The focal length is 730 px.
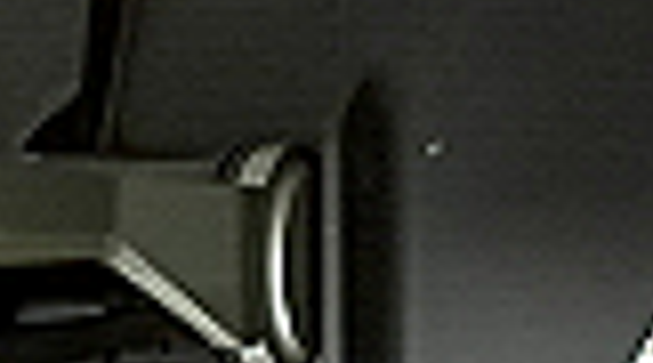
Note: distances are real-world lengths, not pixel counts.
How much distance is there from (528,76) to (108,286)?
0.242m

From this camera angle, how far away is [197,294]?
306mm

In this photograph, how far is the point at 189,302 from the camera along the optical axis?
30.3 centimetres

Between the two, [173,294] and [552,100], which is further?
[552,100]

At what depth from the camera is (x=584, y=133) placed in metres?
0.381

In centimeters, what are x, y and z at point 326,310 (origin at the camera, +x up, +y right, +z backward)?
(-6.6, 0.0, -37.2)

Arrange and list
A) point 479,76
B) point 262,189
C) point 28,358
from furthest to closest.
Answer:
point 479,76 → point 262,189 → point 28,358

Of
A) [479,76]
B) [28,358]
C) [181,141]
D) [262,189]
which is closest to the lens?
[28,358]

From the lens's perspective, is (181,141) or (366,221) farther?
(181,141)

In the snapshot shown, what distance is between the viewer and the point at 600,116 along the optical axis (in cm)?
38.1

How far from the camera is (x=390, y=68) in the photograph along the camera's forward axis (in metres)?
0.418

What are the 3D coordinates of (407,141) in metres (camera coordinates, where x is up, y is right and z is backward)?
(0.023, 0.046, -0.407)

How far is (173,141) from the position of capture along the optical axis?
49.5 cm

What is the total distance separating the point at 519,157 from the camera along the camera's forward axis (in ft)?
1.275

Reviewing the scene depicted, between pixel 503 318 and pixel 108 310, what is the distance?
0.639ft

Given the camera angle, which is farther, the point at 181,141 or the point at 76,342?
the point at 181,141

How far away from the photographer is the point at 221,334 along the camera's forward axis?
321mm

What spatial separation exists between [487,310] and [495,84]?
0.124 metres

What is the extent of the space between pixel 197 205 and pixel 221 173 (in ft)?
0.211

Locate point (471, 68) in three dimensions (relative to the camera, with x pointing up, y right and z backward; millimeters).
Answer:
(64, 82, -405)

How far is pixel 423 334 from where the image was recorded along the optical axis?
1.260 feet

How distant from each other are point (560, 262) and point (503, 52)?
12.1 centimetres

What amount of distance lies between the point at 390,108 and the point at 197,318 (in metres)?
0.169
